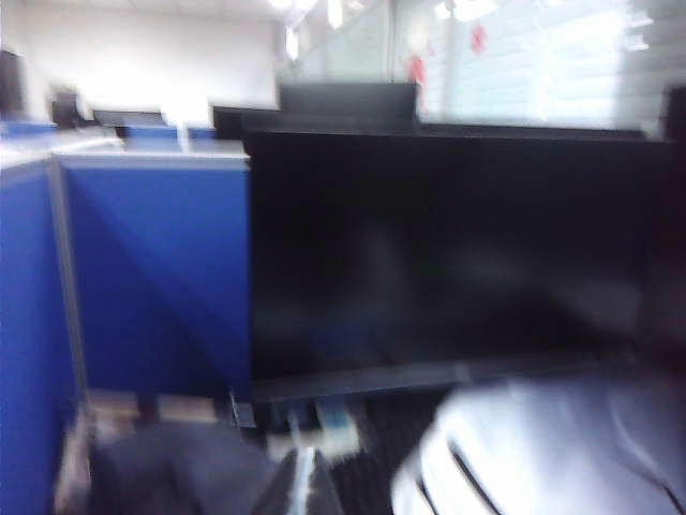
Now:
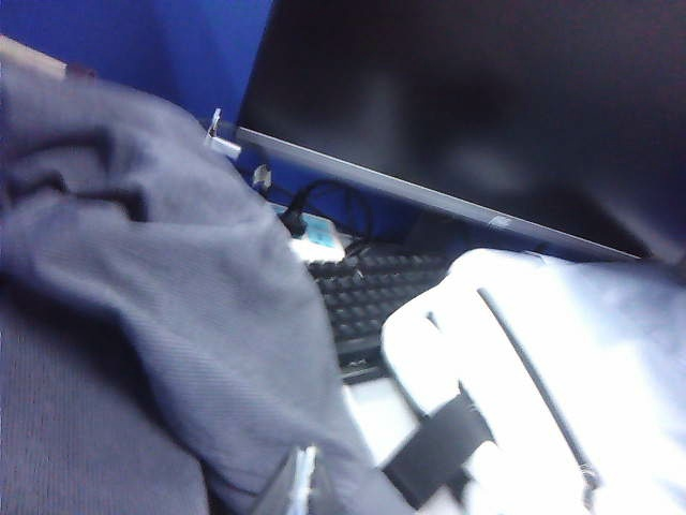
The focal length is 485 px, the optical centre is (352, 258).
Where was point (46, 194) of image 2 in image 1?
out of view
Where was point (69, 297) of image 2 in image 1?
out of view
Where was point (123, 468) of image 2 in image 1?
out of view
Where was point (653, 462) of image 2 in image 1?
out of view
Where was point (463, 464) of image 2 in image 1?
out of view
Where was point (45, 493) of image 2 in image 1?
out of view
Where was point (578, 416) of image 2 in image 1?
out of view
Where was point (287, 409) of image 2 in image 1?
out of view
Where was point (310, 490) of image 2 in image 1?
on the gripper
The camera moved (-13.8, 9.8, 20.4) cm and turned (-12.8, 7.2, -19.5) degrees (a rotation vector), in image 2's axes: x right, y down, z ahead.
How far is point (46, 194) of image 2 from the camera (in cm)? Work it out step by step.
Match in image 1: out of view, so can't triangulate
Depth ≈ 23.5 cm
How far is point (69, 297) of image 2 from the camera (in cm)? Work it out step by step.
Match in image 1: out of view, so can't triangulate
Depth ≈ 20.0 cm
